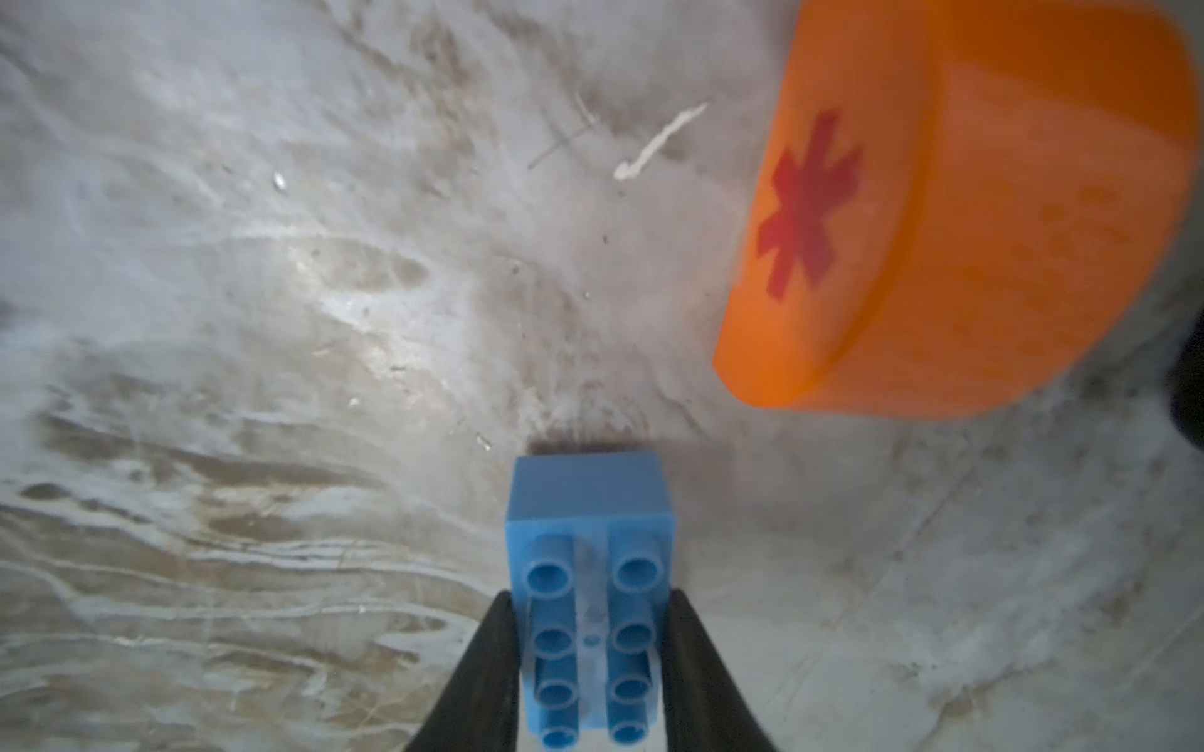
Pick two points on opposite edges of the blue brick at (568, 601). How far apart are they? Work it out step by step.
True size ≈ 3.0 cm
Edges: (514, 604), (668, 597)
Size in the image = √((668 − 514)² + (604 − 597)²) = 154 px
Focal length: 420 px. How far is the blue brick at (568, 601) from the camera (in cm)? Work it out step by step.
Distance = focal length × true size / size in the image = 420 × 3.0 / 154 = 8.2 cm
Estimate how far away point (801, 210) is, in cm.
6.2
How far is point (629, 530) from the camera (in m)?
0.079
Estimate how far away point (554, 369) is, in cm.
9.0
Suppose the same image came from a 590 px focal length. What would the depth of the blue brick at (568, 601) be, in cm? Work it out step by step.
Distance = focal length × true size / size in the image = 590 × 3.0 / 154 = 11.5 cm
